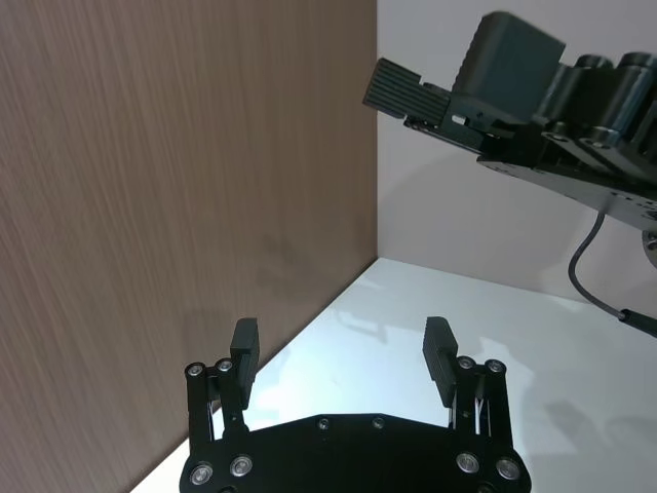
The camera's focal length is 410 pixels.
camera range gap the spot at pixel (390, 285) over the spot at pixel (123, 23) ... 425 mm
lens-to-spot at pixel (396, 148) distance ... 701 mm
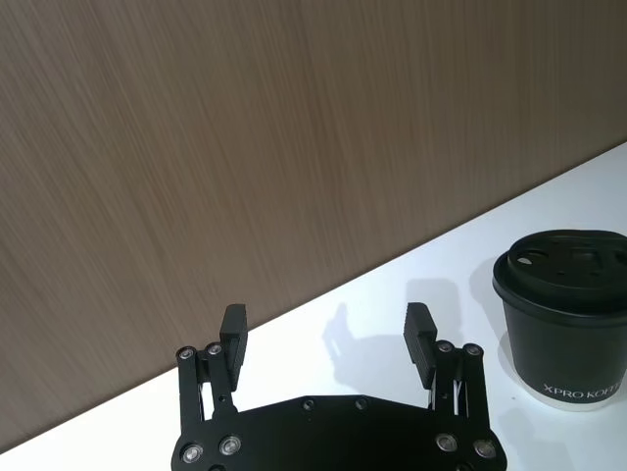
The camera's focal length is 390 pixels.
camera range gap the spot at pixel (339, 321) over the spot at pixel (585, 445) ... 171 mm
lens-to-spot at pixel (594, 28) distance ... 519 mm
